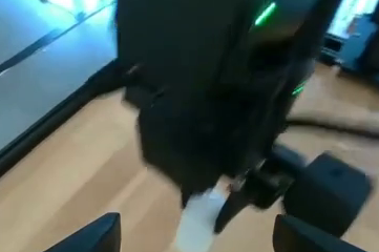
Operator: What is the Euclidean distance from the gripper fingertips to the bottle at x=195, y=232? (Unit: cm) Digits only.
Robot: 19.3
